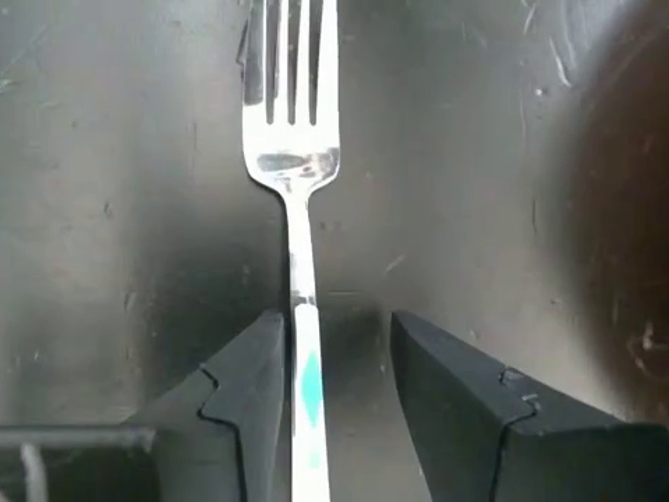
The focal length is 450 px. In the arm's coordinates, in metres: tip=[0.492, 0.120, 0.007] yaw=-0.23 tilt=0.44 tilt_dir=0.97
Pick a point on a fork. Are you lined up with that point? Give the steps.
Fork: at (296, 166)
Where the gripper would land: (342, 334)
Offset right in the picture ≈ -0.012 m
Offset up in the picture ≈ 0.039 m
Picture right, in the arm's axes = (cos(yaw), sin(yaw)) = (cos(-0.23), sin(-0.23)) = (0.974, -0.228)
Picture up, in the arm's axes = (-sin(yaw), cos(yaw)) = (0.228, 0.974)
Move = offset right * picture right + offset up * picture up = -0.012 * (0.974, -0.228) + 0.039 * (0.228, 0.974) = (-0.003, 0.041) m
New position = tip + move = (0.492, 0.120) + (-0.003, 0.041) = (0.489, 0.161) m
Length of the move = sqrt((-0.003)^2 + 0.041^2) = 0.041 m
Lined up (within 0.02 m)? 0.041 >= 0.02, so no
